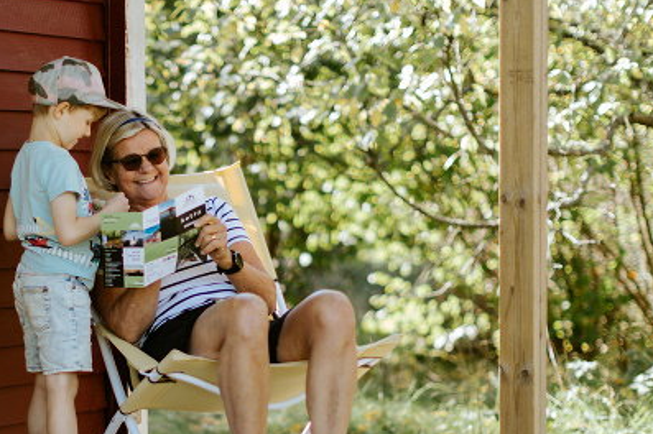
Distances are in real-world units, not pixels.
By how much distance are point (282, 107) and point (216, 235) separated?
4470 millimetres

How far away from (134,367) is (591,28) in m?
3.83

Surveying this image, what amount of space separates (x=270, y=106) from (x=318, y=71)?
0.36 meters

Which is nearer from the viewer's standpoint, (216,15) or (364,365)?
(364,365)

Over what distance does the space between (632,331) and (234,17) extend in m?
2.71

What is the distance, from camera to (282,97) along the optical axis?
23.7 ft

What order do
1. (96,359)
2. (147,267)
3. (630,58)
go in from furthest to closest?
1. (630,58)
2. (96,359)
3. (147,267)

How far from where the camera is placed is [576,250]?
7401mm

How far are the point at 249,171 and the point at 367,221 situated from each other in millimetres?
919

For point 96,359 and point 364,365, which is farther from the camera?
point 96,359

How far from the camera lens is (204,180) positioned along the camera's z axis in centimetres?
408

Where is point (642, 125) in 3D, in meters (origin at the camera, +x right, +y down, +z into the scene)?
(1.59, -0.46, 6.98)

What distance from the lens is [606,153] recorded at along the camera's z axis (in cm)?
665

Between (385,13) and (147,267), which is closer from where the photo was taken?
(147,267)

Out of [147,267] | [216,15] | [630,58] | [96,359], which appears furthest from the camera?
[216,15]

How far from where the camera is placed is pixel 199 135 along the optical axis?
8429mm

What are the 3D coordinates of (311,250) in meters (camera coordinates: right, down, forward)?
(-0.10, 0.23, 8.97)

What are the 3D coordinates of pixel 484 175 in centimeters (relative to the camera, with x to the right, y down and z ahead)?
(82, -22, 710)

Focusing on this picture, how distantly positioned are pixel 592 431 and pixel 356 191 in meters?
2.52

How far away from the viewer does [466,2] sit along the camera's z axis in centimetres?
631

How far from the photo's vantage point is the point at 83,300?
3.40m

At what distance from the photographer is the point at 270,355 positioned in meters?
3.50

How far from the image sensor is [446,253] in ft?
24.4
